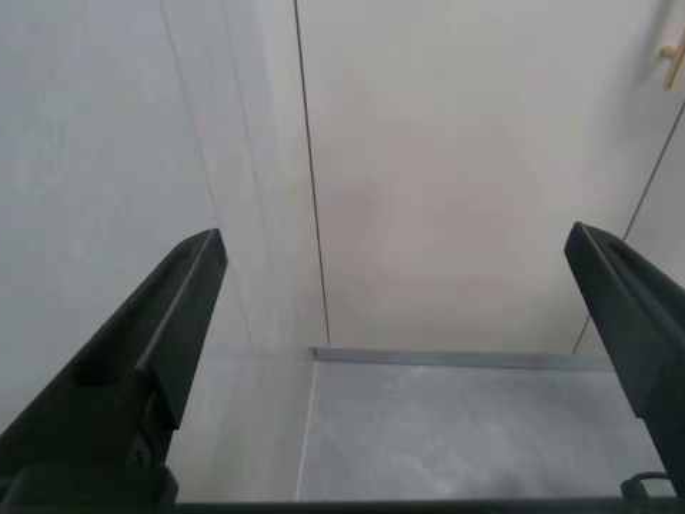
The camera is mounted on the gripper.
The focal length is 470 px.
Question: Which of point (458,416) and point (110,204) is the camera farther from?
Answer: That's point (458,416).

Question: Depth reading at point (96,99) in cm?
Answer: About 19.2 cm from the camera.

Question: Give me the difference in range between point (480,393) and point (100,76), the first being farther. (in cm)
Answer: The gap is 61.9 cm.

Question: Depth to point (560,444), please. (in cm)
Answer: That's 73.1 cm.

Question: What's the z-distance of point (171,147) from the camera in cm?
Answer: About 25.6 cm.

